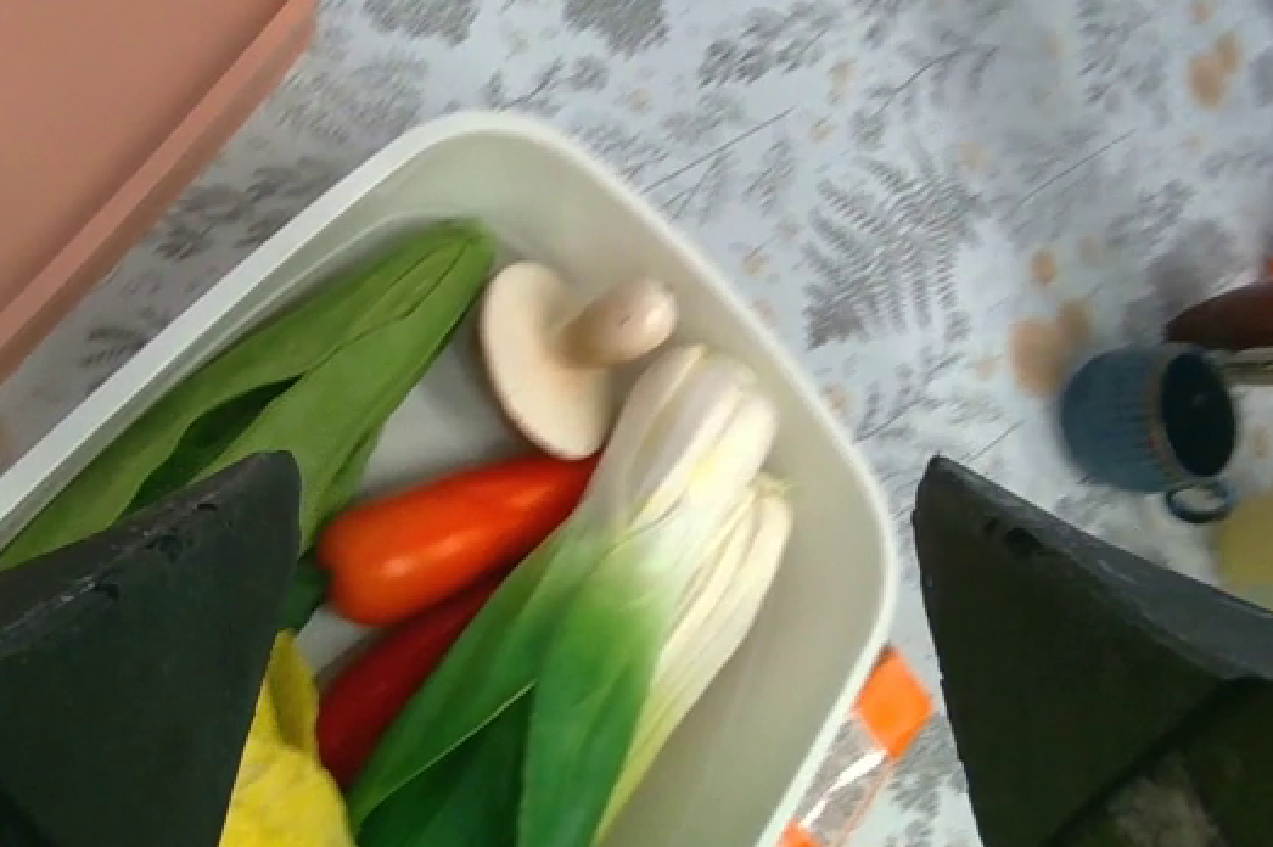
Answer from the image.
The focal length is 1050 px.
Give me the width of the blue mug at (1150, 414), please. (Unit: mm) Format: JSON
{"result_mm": 97}
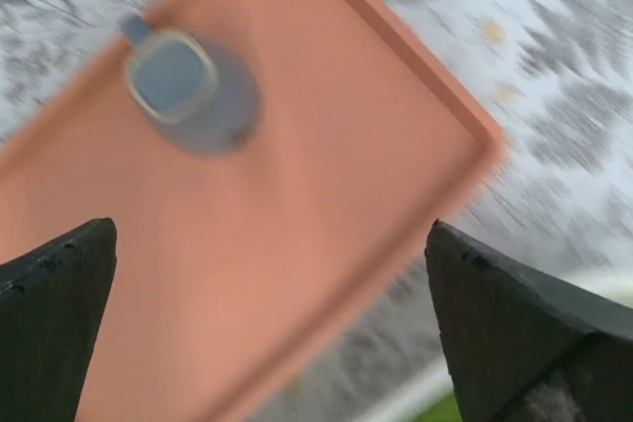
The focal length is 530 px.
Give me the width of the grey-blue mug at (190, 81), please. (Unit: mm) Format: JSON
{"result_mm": 53}
